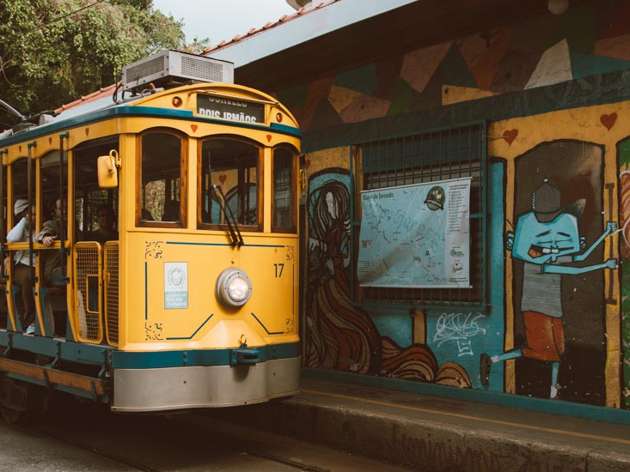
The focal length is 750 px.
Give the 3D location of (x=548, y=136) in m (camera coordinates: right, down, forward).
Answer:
(2.25, -0.95, 7.35)

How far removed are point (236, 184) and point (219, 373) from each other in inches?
68.2

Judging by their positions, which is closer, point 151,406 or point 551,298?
point 151,406

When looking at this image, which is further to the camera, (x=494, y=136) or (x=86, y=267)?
(x=494, y=136)

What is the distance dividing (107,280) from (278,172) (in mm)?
1860

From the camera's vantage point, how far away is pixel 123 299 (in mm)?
5859

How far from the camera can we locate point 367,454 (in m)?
6.87

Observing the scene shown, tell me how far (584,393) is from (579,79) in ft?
9.56

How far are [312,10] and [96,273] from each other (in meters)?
4.18

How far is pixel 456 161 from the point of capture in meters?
8.17

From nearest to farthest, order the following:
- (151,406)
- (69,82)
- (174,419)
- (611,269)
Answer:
1. (151,406)
2. (611,269)
3. (174,419)
4. (69,82)

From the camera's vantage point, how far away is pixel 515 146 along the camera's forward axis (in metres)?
7.65

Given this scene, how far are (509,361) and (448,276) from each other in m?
1.10

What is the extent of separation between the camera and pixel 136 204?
5955 mm

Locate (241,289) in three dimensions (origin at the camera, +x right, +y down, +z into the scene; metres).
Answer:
(-0.62, 0.46, 6.37)

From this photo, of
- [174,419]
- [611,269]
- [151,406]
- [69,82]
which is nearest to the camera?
[151,406]

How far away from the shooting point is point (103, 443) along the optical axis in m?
7.15

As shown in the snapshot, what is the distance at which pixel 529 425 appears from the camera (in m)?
6.53

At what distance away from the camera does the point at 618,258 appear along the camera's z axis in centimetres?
679

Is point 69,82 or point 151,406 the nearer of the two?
point 151,406

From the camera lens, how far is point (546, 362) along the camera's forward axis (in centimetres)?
727

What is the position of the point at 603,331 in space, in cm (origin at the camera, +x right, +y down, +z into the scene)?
(259, 86, 684)

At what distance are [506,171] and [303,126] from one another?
3336mm
